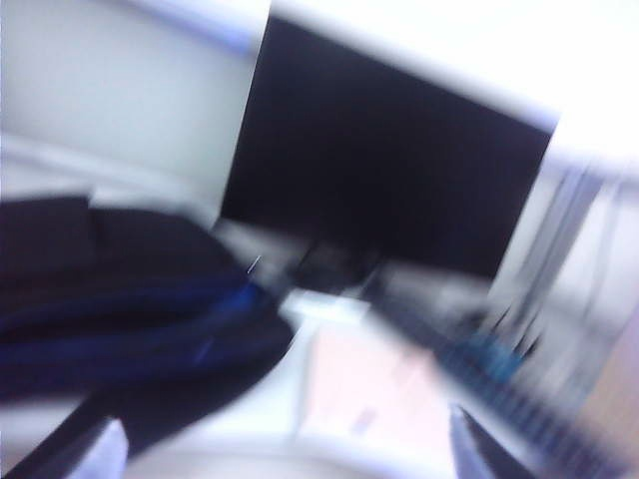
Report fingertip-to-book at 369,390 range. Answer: 44.2 cm
